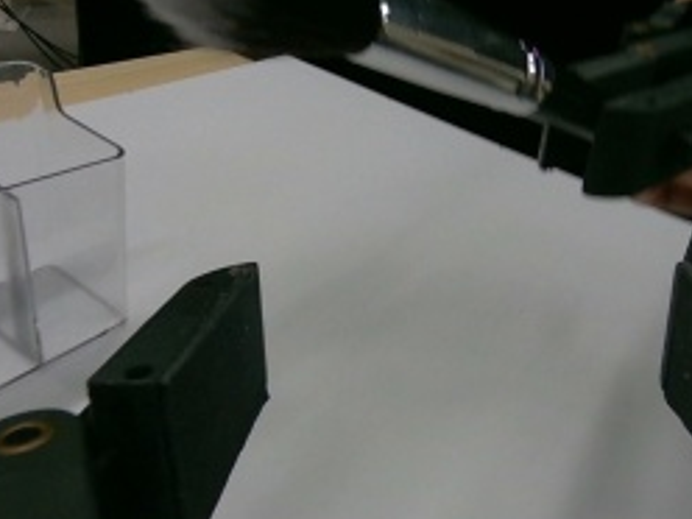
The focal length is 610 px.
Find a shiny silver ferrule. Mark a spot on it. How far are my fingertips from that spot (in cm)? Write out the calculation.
Where the fingertips would meet: at (469, 300), depth ≈ 11.4 cm
Shiny silver ferrule: at (436, 48), depth ≈ 9.8 cm
Ahead = object depth − fingertip depth = 9.8 − 11.4 = -1.6 cm
Right of the fingertips ≈ -0.7 cm
Down from the fingertips ≈ -4.2 cm
Distance = √(ahead² + right² + down²) = √((-1.6)² + (-0.7)² + (-4.2)²) = 4.5 cm
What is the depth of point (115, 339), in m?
0.268
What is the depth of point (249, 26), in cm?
7.1
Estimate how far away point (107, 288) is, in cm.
25.5
